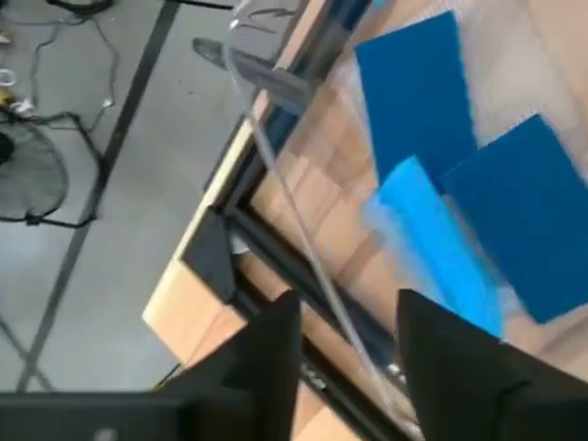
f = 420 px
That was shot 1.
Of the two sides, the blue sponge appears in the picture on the right.
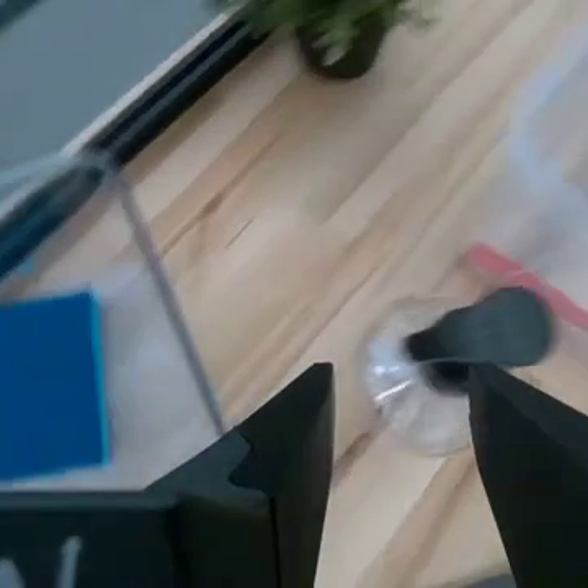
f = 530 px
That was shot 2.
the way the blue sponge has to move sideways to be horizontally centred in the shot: right.
